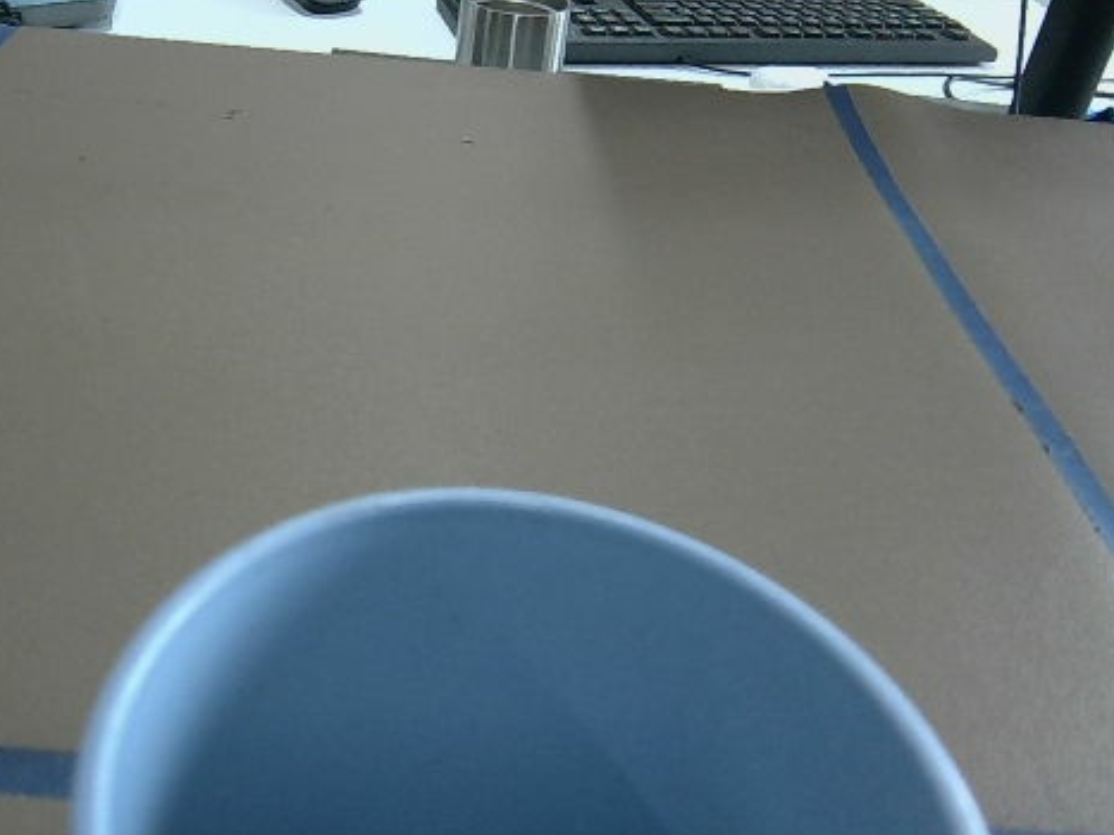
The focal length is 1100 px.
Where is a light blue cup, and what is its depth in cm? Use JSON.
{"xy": [437, 726], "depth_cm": 14.3}
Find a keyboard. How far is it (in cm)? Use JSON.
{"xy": [623, 27], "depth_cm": 85.9}
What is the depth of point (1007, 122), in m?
0.528
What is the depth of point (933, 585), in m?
0.273
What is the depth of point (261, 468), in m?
0.290
